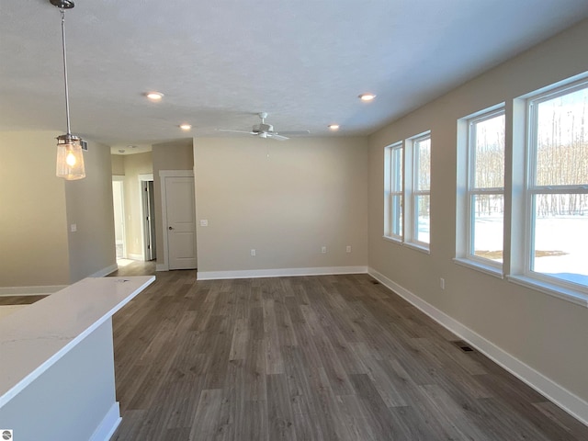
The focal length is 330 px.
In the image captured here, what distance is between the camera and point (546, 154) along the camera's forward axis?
2.57 meters

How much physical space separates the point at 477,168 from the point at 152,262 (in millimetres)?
7668

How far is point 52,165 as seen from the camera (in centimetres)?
526

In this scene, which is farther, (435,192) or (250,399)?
(435,192)

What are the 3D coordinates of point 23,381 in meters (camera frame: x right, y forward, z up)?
(-0.81, 0.97, -0.48)

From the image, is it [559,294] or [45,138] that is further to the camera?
[45,138]

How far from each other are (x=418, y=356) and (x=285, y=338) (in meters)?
1.33

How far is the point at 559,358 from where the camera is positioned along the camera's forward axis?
2332 millimetres

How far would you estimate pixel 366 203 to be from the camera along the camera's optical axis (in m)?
6.42

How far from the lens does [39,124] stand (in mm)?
4684

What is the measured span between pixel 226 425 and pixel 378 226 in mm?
4461

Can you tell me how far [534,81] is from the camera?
2518mm

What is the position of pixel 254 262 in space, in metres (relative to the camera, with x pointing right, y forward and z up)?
(-0.75, 6.28, -0.80)

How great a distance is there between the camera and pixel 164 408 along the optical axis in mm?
2361

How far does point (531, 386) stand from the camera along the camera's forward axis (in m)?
2.52

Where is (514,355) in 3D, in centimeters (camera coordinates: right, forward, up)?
(185, 274, -113)

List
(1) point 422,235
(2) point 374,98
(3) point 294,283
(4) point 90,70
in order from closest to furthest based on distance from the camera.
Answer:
(4) point 90,70 < (2) point 374,98 < (1) point 422,235 < (3) point 294,283

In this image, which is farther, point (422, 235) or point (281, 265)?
point (281, 265)

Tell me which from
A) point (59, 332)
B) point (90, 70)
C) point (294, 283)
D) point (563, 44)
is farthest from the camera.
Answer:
point (294, 283)

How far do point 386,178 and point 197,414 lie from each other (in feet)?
14.9

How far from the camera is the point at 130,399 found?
8.09 ft

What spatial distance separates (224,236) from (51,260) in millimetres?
2799

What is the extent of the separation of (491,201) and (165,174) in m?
6.10
